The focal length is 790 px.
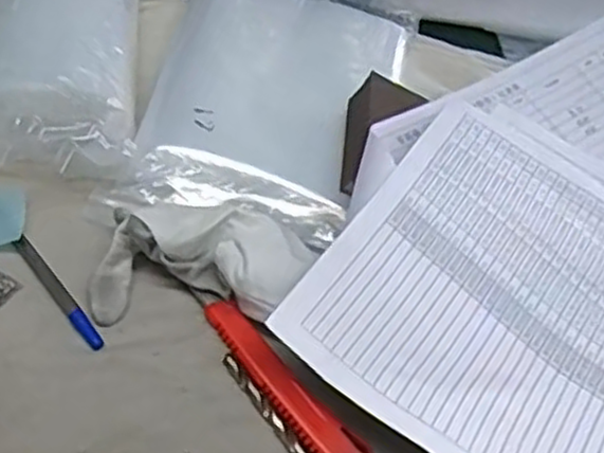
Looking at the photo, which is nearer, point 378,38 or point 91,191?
point 91,191

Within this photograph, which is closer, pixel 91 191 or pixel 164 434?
pixel 164 434

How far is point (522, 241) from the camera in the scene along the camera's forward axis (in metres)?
0.446

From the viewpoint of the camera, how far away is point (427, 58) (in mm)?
591

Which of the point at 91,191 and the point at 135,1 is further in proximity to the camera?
the point at 135,1

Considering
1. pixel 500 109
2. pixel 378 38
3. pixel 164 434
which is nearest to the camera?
pixel 164 434

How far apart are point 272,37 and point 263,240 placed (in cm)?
17.7

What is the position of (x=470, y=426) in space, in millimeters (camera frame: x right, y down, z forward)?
(76, 94, 391)

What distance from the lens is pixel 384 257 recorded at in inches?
16.06

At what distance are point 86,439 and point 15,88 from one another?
20.6cm

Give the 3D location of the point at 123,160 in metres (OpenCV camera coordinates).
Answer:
(-0.104, -0.038, 0.446)

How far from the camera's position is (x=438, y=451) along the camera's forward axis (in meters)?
0.381

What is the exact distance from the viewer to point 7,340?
0.391 metres

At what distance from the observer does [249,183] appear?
0.466m

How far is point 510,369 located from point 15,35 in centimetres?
34.3

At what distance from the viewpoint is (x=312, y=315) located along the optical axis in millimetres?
387

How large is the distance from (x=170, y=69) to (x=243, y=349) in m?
0.202

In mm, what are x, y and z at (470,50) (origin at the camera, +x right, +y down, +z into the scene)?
(121, -131, 612)

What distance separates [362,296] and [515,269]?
0.091 m

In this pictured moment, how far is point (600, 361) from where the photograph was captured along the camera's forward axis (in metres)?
0.428

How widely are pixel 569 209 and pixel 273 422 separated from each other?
0.679 ft

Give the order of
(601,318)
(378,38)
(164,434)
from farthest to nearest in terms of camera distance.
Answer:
(378,38) > (601,318) > (164,434)

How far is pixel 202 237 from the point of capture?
41.3cm
